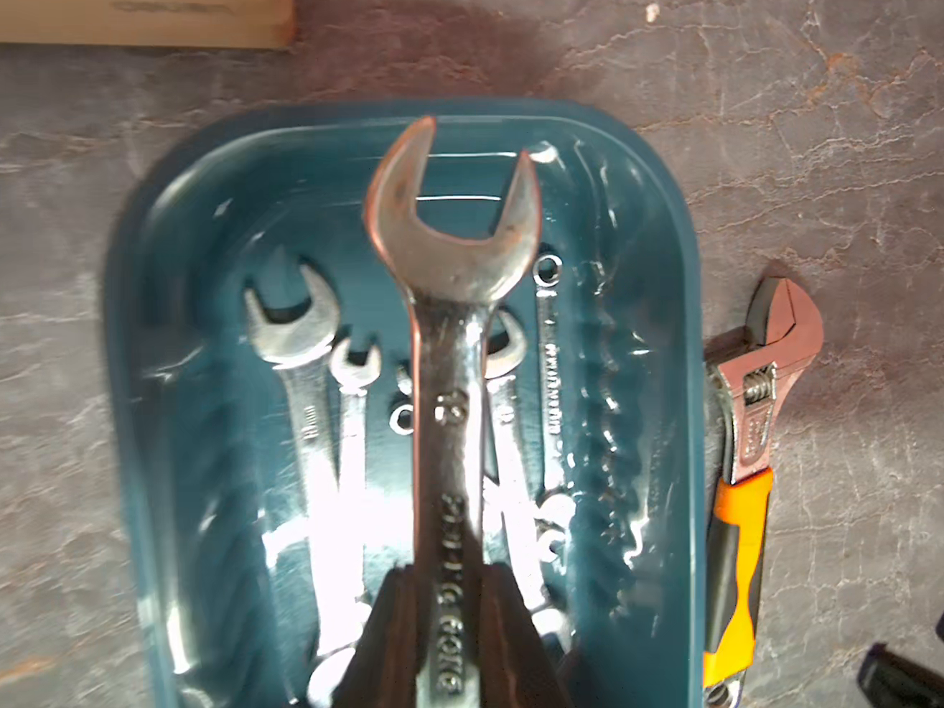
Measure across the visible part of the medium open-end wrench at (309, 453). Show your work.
Real size ≈ 12.8 cm
Edge pixels: (293, 319), (333, 651)
Size in pixels = √((333 - 293)² + (651 - 319)²) = 334 px
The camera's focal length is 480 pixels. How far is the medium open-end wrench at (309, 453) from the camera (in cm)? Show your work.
Distance = focal length × real size / size in pixels = 480 × 12.8 / 334 = 18.4 cm
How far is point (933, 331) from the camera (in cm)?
25.2
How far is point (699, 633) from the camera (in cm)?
16.0
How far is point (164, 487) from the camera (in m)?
0.132
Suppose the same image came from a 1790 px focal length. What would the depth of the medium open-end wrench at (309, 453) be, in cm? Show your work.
Distance = focal length × real size / size in pixels = 1790 × 12.8 / 334 = 68.6 cm
